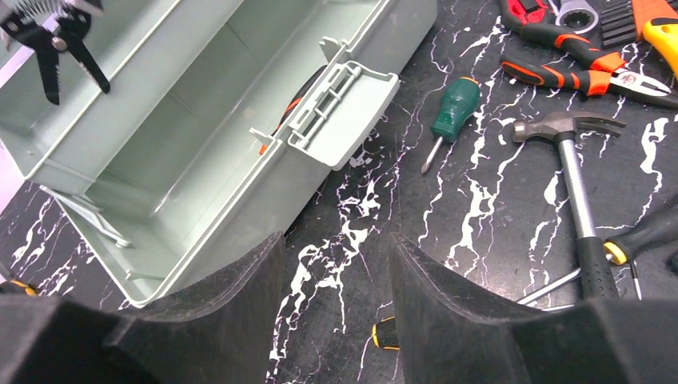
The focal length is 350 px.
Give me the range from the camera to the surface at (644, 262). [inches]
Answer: I'd estimate 9.8 in.
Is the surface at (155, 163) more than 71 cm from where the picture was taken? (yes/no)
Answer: no
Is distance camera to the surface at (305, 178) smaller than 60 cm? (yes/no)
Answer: yes
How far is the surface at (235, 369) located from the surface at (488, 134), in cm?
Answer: Roughly 31.4 cm in a straight line.
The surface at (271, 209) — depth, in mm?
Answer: Its depth is about 310 mm.
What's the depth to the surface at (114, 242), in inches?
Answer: Estimated at 12.7 in.
